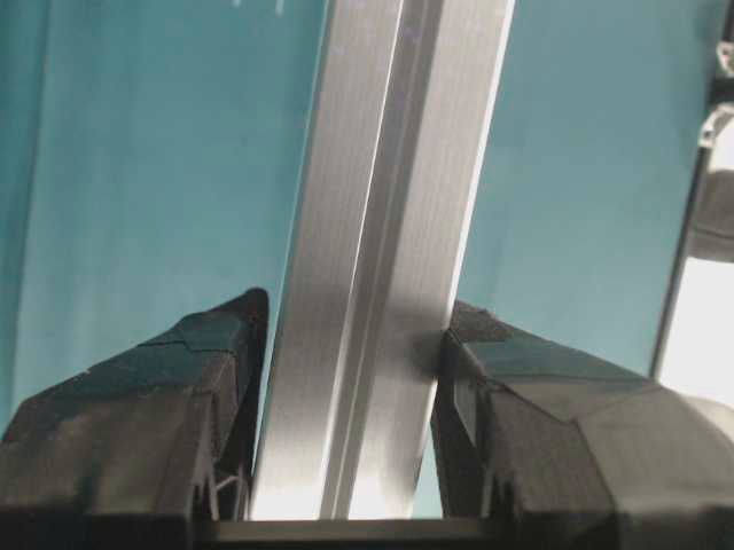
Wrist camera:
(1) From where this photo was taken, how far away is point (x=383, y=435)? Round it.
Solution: 13 centimeters
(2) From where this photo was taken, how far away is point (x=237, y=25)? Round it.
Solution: 50 centimeters
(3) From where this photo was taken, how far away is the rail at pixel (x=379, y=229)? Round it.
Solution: 12 centimeters
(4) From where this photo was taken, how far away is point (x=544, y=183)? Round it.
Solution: 55 centimeters
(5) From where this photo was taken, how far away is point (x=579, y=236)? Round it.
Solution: 56 centimeters
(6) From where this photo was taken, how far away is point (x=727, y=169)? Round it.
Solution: 56 centimeters
